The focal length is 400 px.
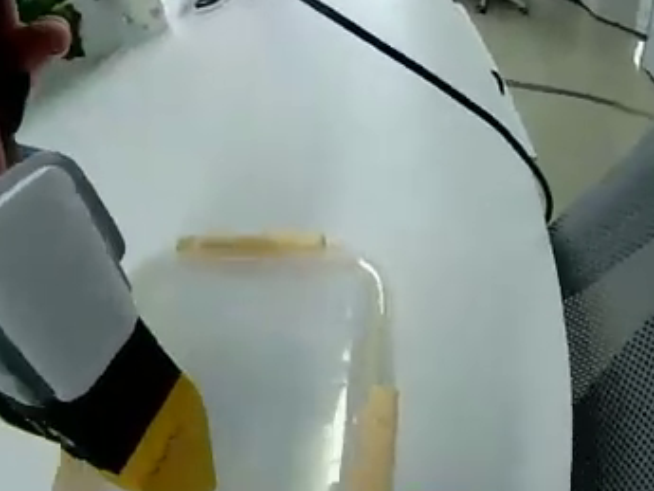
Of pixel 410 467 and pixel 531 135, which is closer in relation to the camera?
pixel 410 467

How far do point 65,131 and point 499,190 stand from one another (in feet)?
1.51

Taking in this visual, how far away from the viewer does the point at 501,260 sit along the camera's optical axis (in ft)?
0.73

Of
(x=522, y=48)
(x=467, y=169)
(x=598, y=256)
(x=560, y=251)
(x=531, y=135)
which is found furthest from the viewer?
(x=522, y=48)

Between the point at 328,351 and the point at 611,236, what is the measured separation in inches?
7.37

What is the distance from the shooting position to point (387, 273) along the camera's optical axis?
0.740 feet

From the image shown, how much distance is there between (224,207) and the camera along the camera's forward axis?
0.27 m

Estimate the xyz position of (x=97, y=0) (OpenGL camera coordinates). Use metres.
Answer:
(-0.324, 0.398, -0.458)

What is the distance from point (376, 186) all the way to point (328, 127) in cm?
7.6

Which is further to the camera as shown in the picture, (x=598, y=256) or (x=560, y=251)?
(x=560, y=251)

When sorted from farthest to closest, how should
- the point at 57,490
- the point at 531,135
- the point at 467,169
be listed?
the point at 531,135 → the point at 467,169 → the point at 57,490

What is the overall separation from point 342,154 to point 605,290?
202 millimetres

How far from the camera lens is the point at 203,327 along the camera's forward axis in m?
0.22

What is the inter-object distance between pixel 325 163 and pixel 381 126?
0.200ft

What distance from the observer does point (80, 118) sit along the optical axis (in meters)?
0.41

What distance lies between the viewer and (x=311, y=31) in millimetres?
434

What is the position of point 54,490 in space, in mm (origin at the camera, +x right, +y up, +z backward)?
(-159, -137, -161)

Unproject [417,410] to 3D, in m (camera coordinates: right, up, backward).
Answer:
(0.046, -0.077, -0.178)

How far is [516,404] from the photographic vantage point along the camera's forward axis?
0.567 ft

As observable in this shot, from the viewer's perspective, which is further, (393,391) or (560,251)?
(560,251)

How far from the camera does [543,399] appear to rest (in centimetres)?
17.2

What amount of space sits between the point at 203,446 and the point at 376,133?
0.26 metres

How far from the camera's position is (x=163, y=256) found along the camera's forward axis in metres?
0.25
